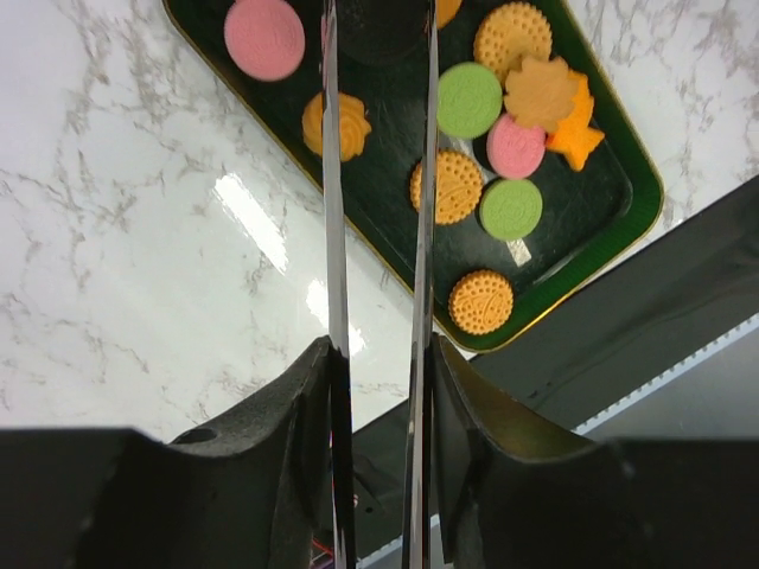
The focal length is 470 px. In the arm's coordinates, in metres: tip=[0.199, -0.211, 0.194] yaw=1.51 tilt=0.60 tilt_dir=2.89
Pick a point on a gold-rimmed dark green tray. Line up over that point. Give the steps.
Gold-rimmed dark green tray: at (599, 208)
Going straight down, the gripper lands at: (349, 238)
Error right in the picture ≈ 0.182 m
Error up in the picture ≈ 0.018 m
Picture right, in the arm's axes = (cos(yaw), sin(yaw)) = (cos(1.51), sin(1.51)) = (0.061, 0.998)
Picture up, in the arm's axes = (-sin(yaw), cos(yaw)) = (-0.998, 0.061)
Move = error right × picture right + error up × picture up = 0.182 × (0.061, 0.998) + 0.018 × (-0.998, 0.061) = (-0.007, 0.183) m
Goal = tip + move = (0.199, -0.211) + (-0.007, 0.183) = (0.192, -0.028) m
Length of the move = √((-0.007)² + 0.183²) = 0.183 m
Lined up before the move (within 0.02 m)? 0.183 ≥ 0.02, so no
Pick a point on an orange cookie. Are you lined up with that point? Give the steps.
Orange cookie: at (480, 302)
Going straight down, the gripper lands at: (349, 238)
Error right in the picture ≈ 0.093 m
Error up in the picture ≈ -0.047 m
Picture right, in the arm's axes = (cos(yaw), sin(yaw)) = (cos(1.51), sin(1.51)) = (0.061, 0.998)
Picture up, in the arm's axes = (-sin(yaw), cos(yaw)) = (-0.998, 0.061)
Move = error right × picture right + error up × picture up = 0.093 × (0.061, 0.998) + (-0.047) × (-0.998, 0.061) = (0.053, 0.090) m
Goal = tip + move = (0.199, -0.211) + (0.053, 0.090) = (0.252, -0.121) m
Length of the move = √(0.053² + 0.090²) = 0.104 m
Lined up (within 0.02 m)? 0.104 ≥ 0.02, so no
